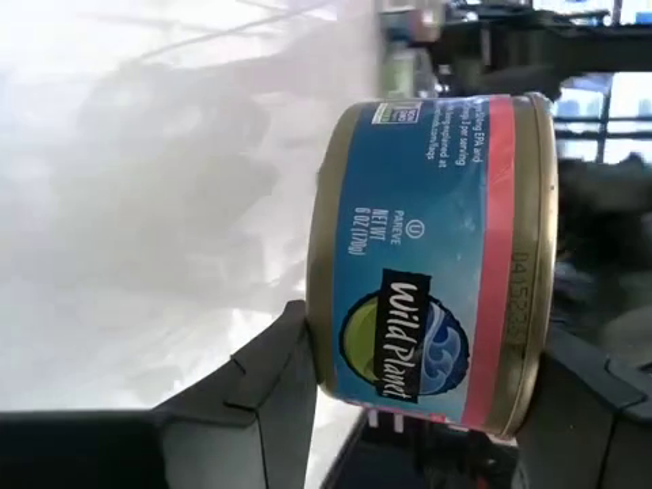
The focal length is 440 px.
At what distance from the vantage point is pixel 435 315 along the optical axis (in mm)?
77

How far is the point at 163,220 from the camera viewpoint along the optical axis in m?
0.197

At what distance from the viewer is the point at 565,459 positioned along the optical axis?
6.6 cm

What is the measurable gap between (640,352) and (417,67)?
361 millimetres

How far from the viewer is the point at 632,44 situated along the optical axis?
43.8 centimetres

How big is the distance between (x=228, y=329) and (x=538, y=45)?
421 mm

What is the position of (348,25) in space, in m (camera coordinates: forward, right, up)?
(0.369, 0.019, 0.184)

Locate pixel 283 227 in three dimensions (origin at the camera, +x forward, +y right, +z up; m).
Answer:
(0.291, -0.027, 0.011)

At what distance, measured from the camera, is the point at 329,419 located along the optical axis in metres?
0.379

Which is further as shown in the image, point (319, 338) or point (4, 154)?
point (4, 154)

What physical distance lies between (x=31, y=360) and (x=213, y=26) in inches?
6.52

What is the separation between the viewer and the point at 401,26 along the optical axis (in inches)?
17.10

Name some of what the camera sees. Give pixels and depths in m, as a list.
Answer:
- tin [433, 265]: 0.076 m

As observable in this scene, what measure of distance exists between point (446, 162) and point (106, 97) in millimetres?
141

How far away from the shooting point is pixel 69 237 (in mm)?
158

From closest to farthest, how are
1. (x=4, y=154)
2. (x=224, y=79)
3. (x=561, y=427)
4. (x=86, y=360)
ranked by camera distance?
(x=561, y=427), (x=4, y=154), (x=86, y=360), (x=224, y=79)

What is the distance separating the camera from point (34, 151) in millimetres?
146

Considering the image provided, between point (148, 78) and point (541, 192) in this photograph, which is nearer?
point (541, 192)
